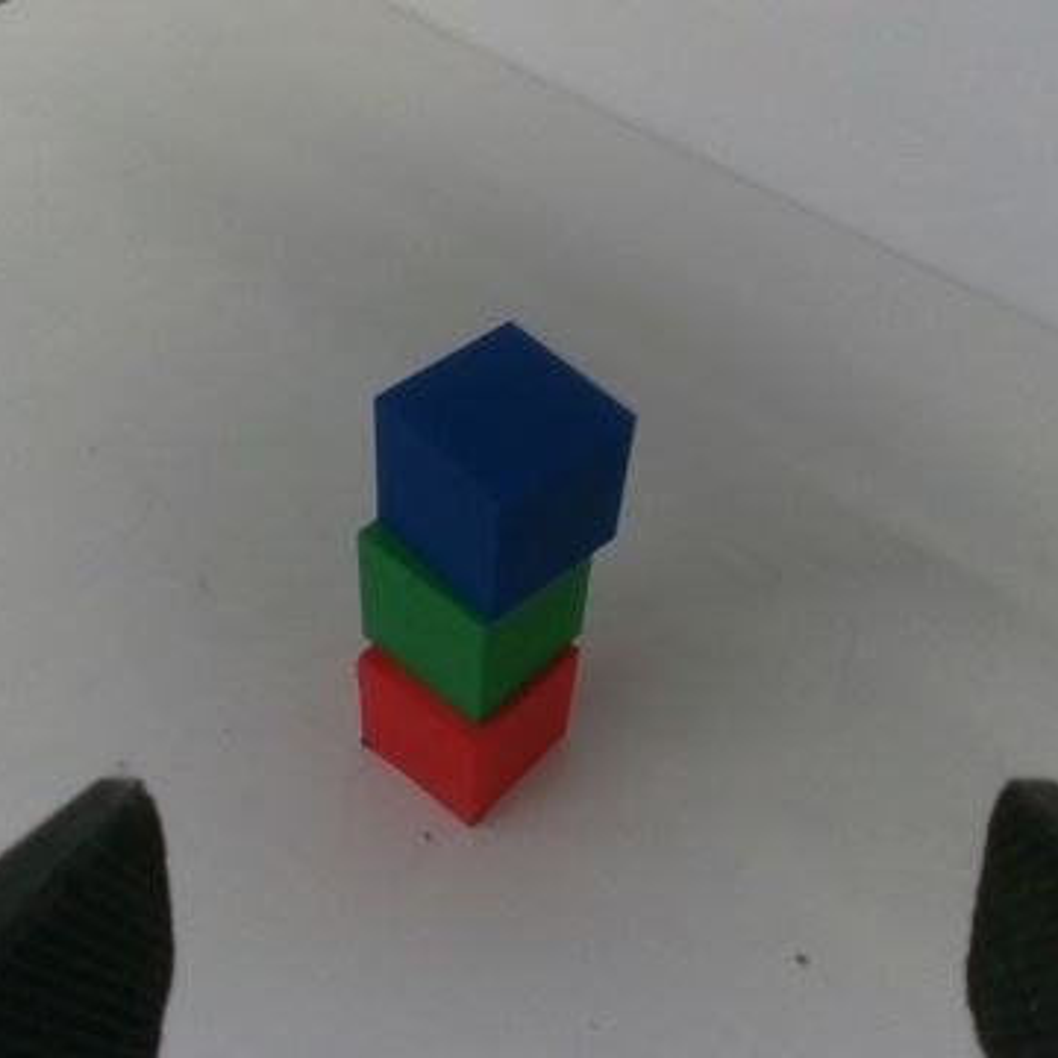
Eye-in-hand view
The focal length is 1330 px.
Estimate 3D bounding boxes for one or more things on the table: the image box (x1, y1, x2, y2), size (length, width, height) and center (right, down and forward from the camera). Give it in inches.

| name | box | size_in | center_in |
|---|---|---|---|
| red cube | [359, 647, 579, 826] | [2.6, 1.4, 1.9] | [-0.8, 2.7, 16.5] |

